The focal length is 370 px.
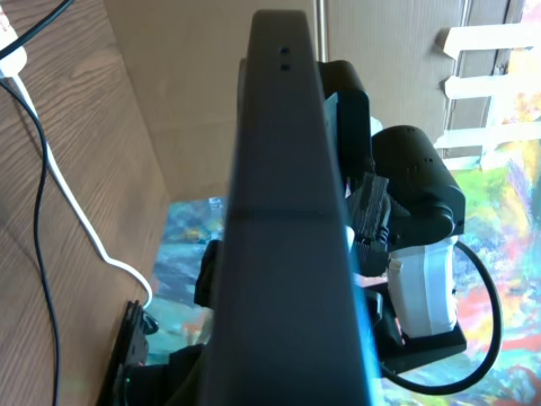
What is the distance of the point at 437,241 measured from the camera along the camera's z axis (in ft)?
0.87

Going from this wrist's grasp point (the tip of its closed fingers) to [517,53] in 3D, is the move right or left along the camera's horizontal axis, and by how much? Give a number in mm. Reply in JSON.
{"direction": "right", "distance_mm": 564}

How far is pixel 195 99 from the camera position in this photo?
2.789ft

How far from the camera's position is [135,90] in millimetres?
825

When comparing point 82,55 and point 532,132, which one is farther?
point 532,132

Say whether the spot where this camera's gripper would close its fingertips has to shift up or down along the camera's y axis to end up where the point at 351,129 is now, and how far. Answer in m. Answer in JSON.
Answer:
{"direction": "up", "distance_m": 0.078}

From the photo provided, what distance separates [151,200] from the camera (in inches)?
32.92

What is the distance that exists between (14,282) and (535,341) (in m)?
1.92

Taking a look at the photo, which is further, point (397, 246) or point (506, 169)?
point (506, 169)

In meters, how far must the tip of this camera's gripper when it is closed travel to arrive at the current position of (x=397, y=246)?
0.20

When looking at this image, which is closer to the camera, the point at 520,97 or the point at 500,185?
the point at 520,97

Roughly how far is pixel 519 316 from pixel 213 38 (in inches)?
60.61

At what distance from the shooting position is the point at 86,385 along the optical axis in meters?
0.47

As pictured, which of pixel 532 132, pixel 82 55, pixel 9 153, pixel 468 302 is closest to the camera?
pixel 9 153

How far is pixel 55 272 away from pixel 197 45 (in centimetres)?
55.4

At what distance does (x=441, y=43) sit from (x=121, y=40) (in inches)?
27.42

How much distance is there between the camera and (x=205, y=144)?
92.0cm

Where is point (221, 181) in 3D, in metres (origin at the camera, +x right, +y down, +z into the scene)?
(-0.134, -0.059, 0.985)

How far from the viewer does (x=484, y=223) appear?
3.833ft

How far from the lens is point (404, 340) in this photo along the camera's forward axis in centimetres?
40.3

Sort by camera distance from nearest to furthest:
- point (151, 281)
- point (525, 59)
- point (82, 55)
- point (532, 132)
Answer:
point (82, 55)
point (151, 281)
point (525, 59)
point (532, 132)

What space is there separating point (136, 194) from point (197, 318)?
71.8 centimetres

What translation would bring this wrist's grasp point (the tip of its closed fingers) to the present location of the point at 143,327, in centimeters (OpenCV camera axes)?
(-21.7, 18.5, 53.5)

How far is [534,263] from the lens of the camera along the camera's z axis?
1302mm

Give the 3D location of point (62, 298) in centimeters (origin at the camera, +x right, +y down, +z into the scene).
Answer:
(-26.5, 12.1, 45.1)

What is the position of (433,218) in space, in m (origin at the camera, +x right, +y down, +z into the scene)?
(0.109, 0.010, 0.250)

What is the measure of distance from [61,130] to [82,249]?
17.3cm
